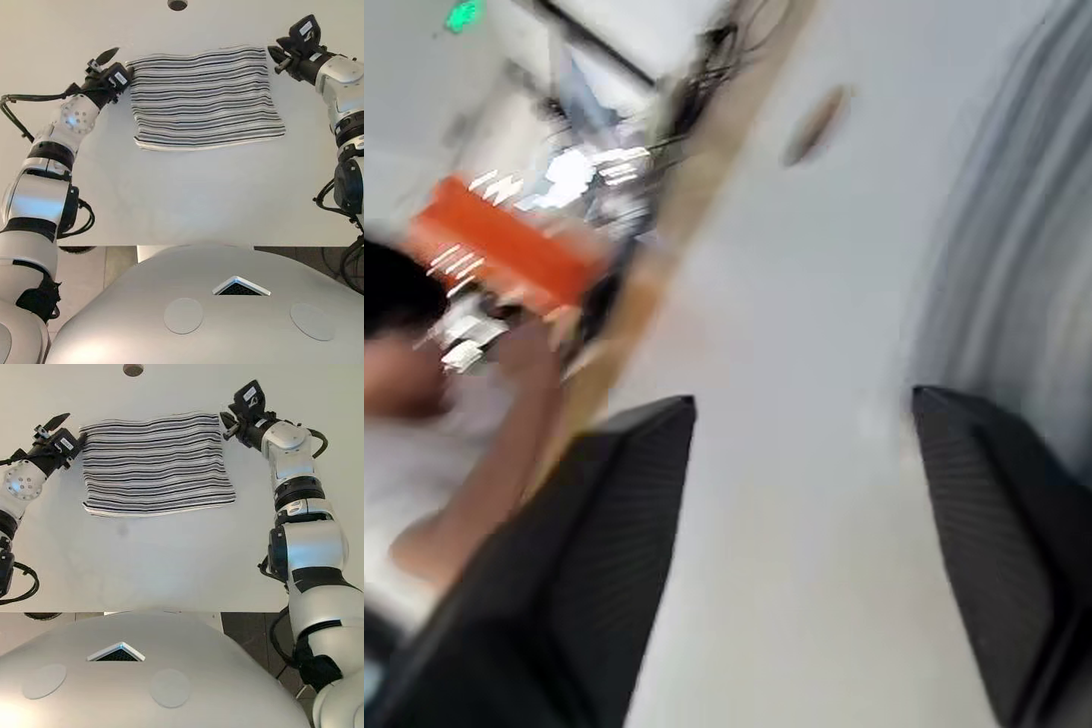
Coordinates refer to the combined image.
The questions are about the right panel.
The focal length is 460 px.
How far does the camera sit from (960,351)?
0.112 meters

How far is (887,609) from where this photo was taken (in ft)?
0.348

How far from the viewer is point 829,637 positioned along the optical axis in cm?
11.8

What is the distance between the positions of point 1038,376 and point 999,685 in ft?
0.199

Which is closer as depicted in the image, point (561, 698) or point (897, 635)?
point (561, 698)

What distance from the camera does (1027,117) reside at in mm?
128

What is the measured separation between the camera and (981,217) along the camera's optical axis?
12.6cm

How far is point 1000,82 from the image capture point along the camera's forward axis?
0.145 m

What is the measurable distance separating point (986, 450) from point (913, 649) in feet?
0.199

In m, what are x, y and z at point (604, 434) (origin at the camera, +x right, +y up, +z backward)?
(-0.020, -0.011, -0.075)

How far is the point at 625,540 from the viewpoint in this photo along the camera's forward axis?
6.9cm

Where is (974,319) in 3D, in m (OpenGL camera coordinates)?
(0.063, 0.011, -0.113)

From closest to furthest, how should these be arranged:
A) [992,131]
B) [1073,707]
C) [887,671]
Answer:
[1073,707] → [887,671] → [992,131]

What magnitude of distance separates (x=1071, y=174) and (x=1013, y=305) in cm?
3.6

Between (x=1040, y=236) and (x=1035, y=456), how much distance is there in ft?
0.233

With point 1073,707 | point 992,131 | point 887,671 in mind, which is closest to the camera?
point 1073,707

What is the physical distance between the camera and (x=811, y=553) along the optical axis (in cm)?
13.6

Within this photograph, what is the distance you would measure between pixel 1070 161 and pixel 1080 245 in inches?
1.08

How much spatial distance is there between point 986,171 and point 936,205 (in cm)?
2.1

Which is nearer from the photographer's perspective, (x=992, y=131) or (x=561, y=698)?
(x=561, y=698)

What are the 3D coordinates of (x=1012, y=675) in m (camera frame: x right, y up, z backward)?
(0.037, -0.041, -0.055)

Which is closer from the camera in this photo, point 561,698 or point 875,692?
point 561,698

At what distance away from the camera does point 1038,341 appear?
9.6 centimetres
